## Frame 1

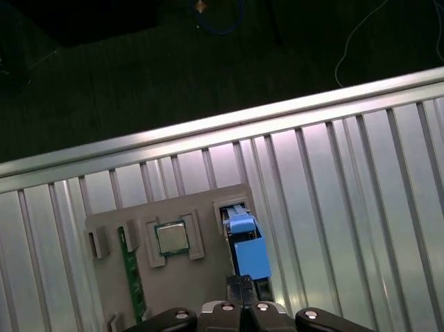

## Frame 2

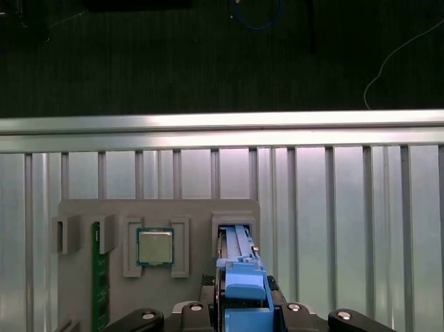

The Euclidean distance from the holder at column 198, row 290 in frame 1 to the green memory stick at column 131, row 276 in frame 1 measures 8.0 cm.
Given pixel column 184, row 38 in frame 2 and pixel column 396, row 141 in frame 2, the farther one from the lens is pixel column 184, row 38 in frame 2.
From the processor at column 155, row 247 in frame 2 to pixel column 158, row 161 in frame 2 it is 8.7 cm.
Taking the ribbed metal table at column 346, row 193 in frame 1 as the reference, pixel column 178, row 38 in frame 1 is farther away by 81.1 cm.
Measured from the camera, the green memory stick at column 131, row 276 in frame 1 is 31.3 cm away.
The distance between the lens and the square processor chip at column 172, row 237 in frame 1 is 31.9 cm.
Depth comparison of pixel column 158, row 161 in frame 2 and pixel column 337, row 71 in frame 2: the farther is pixel column 337, row 71 in frame 2.
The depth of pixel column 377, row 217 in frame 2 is 28.3 cm.
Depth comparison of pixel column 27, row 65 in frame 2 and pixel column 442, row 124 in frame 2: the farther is pixel column 27, row 65 in frame 2.
